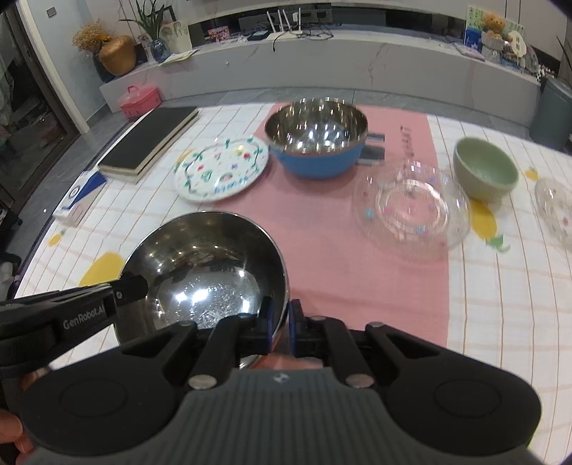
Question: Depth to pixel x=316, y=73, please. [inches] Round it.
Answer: The depth is 51 in.

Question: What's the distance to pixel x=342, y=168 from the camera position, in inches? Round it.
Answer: About 12 in.

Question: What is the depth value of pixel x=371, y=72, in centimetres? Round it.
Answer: About 118 cm from the camera.

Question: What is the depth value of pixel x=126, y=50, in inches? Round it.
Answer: I'd estimate 57 in.

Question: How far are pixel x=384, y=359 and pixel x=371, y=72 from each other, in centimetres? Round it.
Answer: About 153 cm.

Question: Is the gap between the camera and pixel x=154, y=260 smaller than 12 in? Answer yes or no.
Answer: yes

